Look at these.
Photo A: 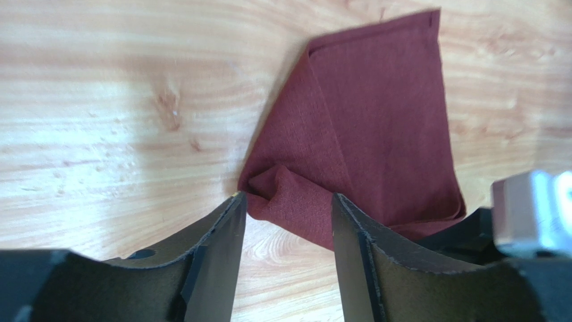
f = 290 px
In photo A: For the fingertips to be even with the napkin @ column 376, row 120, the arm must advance 12.8 cm.
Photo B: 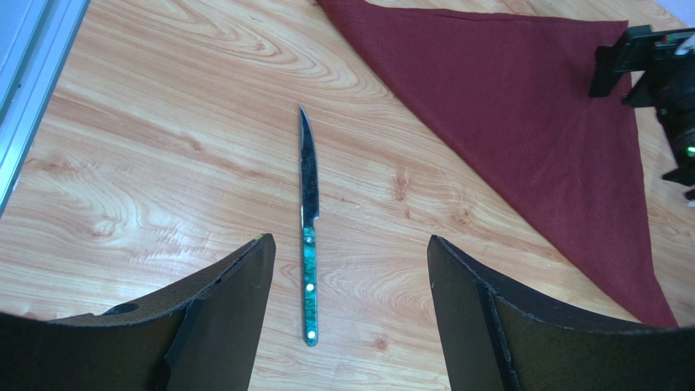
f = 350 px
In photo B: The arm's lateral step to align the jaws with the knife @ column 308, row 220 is 4.4 cm to the left.
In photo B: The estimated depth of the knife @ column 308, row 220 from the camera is 34.8 cm.
